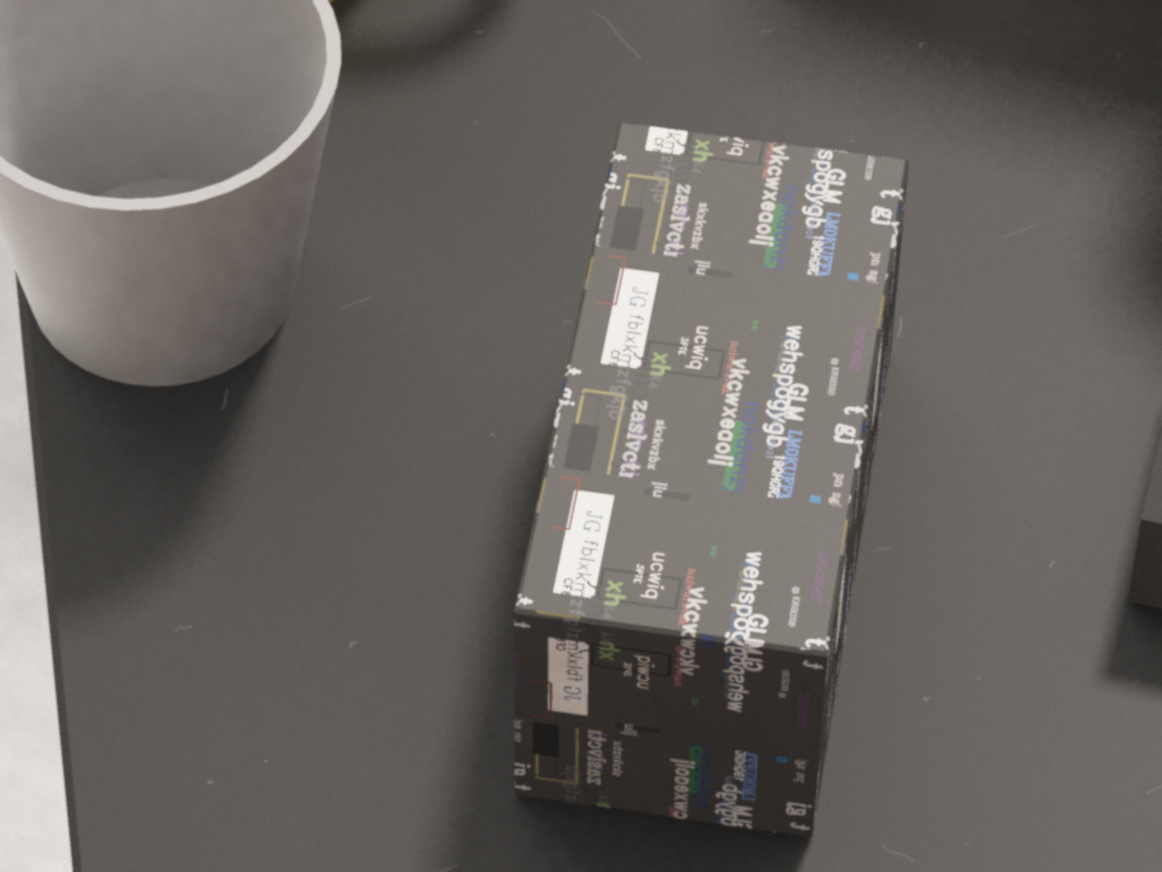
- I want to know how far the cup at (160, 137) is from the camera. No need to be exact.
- 110 cm
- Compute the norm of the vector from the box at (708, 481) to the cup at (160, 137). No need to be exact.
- 19 cm
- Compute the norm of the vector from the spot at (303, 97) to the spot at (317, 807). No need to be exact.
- 16 cm
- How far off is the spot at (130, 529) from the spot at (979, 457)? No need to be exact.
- 19 cm
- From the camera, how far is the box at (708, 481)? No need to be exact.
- 98 cm
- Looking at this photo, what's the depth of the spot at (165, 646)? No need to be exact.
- 103 cm
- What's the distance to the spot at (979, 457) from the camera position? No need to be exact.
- 107 cm
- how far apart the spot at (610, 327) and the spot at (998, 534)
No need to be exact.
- 11 cm
